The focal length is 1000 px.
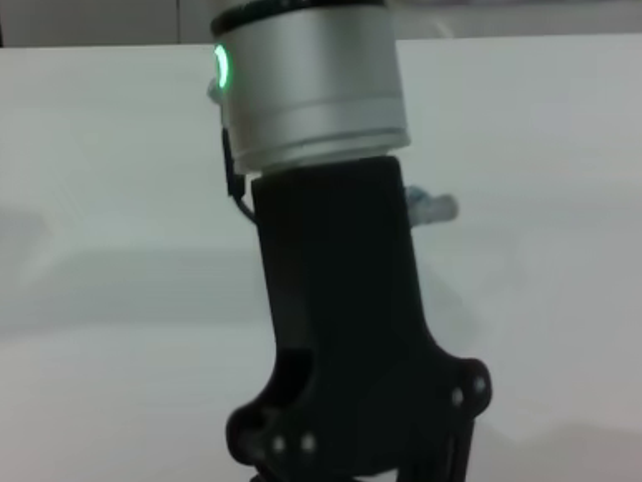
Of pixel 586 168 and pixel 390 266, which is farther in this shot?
pixel 586 168

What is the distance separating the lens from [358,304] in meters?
0.295

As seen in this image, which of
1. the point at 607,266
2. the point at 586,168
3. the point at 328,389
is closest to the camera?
the point at 328,389

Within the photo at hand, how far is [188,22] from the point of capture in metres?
1.850

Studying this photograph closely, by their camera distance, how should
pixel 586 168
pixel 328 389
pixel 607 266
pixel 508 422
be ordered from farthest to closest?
pixel 586 168 > pixel 607 266 > pixel 508 422 > pixel 328 389

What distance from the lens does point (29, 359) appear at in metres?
0.430

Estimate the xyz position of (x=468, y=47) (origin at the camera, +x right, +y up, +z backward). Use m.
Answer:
(0.107, 0.141, -0.739)

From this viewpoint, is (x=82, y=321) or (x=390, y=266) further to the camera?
(x=82, y=321)

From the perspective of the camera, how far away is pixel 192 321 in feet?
1.507

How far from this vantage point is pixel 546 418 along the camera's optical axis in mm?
427

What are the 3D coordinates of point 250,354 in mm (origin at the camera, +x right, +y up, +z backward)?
(-31, -50, -444)

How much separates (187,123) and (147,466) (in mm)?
281

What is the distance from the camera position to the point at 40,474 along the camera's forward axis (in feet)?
1.238

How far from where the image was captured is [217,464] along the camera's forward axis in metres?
0.389

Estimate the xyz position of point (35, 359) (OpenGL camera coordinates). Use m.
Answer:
(-0.123, -0.051, -0.430)

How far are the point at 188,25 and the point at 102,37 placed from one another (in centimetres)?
16.3

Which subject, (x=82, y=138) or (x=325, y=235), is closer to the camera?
(x=325, y=235)

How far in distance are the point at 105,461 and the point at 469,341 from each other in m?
0.173

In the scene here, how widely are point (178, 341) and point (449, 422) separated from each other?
0.573 ft

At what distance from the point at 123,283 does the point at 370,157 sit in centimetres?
21.9

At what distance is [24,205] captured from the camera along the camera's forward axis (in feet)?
1.737

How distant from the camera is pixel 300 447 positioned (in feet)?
0.947

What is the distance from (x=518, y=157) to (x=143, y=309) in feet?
0.859
